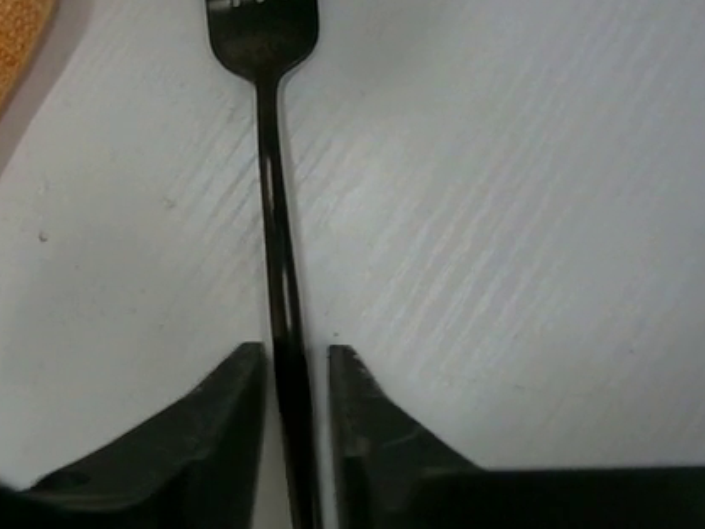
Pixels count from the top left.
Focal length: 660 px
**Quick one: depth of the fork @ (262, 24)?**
14.9 cm

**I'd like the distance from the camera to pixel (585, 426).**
14.5 cm

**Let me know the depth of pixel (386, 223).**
15.2 cm

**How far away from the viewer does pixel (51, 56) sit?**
16.1 cm

